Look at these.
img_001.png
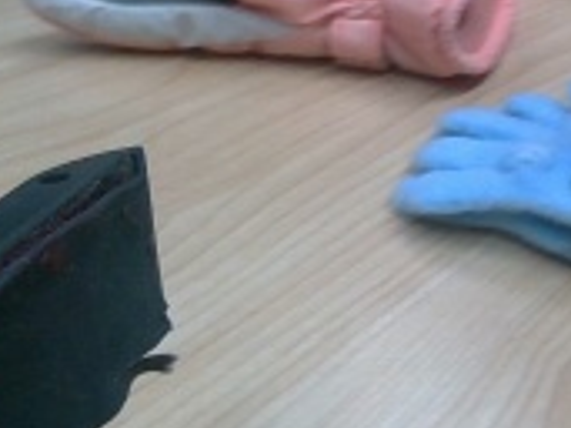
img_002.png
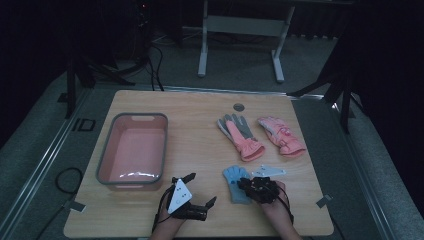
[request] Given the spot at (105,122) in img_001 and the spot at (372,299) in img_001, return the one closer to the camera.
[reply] The spot at (372,299) in img_001
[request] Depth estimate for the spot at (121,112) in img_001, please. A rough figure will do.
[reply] ~292 millimeters
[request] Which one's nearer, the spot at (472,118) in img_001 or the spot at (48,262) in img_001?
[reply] The spot at (48,262) in img_001
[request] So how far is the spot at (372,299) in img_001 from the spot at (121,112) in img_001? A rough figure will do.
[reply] ~144 millimeters
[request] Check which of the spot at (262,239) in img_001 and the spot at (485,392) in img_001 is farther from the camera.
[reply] The spot at (262,239) in img_001
